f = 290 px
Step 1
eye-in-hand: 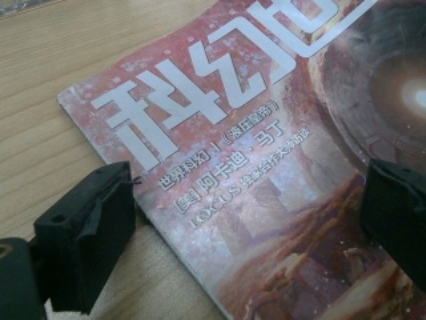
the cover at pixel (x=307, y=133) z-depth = 0.12 metres
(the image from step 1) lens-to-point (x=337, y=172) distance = 0.11 metres
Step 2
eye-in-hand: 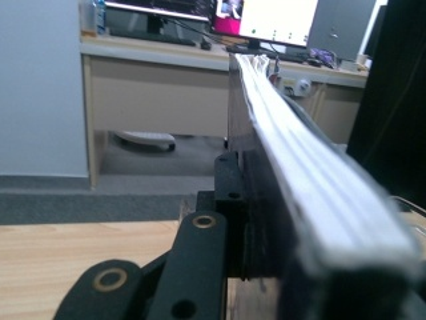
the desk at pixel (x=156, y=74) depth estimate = 1.30 metres
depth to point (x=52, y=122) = 1.32 metres
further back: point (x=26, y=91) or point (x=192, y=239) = Point (x=26, y=91)
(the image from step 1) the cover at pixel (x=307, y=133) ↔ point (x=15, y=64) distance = 0.14 metres
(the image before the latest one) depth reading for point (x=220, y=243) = 0.10 metres
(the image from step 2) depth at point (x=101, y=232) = 0.40 metres
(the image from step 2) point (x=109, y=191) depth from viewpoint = 1.50 metres
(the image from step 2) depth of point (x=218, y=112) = 1.44 metres
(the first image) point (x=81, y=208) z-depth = 0.07 metres
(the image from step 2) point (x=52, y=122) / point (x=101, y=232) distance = 1.12 metres
